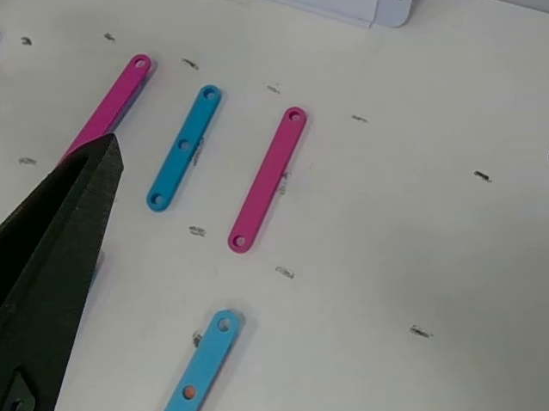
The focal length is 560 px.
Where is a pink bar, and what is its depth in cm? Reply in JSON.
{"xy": [264, 187], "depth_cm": 43.8}
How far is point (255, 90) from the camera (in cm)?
48.3
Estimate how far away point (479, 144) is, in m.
0.44
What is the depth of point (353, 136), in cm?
45.4
